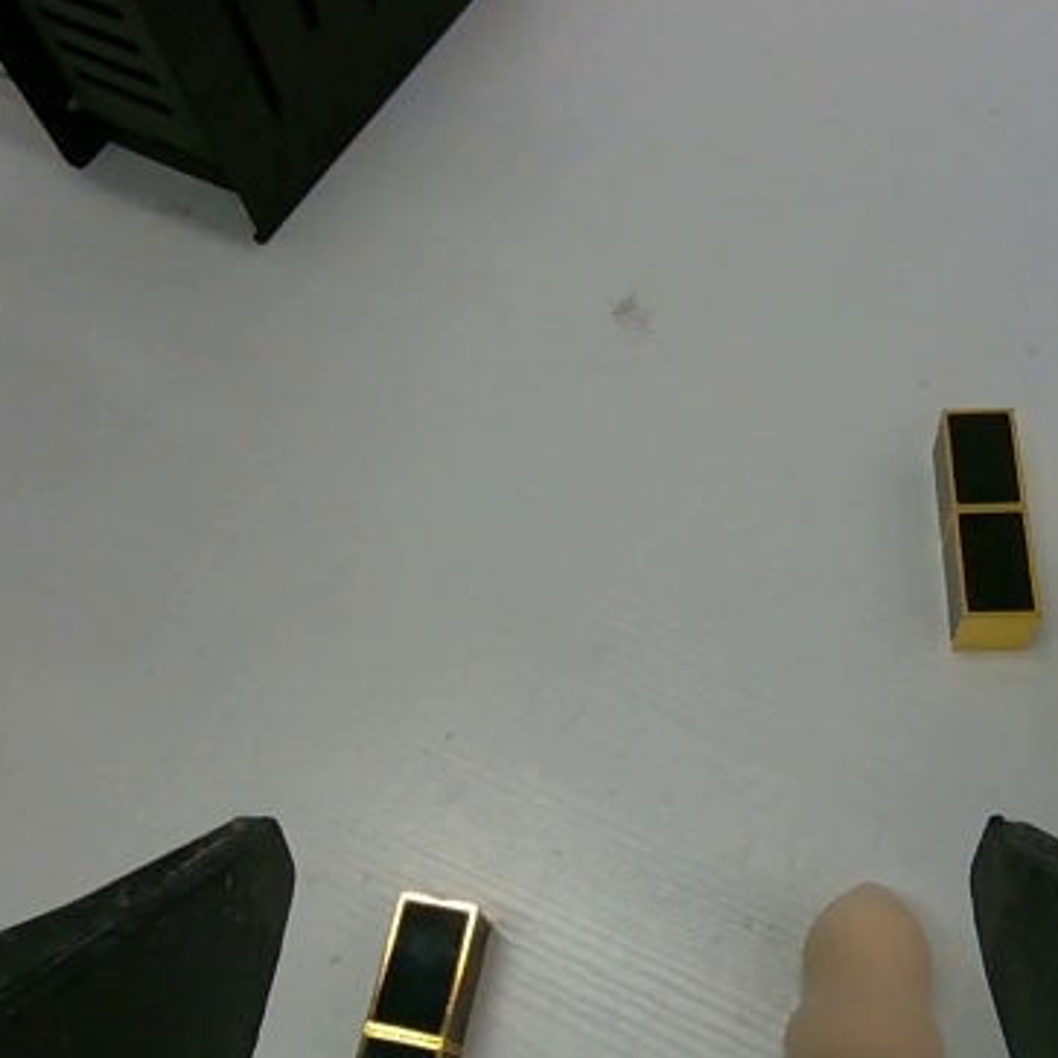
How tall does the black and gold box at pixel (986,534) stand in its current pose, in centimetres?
Approx. 2.1 cm

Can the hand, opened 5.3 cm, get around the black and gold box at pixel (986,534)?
Yes

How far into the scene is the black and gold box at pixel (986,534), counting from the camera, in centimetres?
Approx. 34.1 cm

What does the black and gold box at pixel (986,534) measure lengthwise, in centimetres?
Approx. 7.6 cm

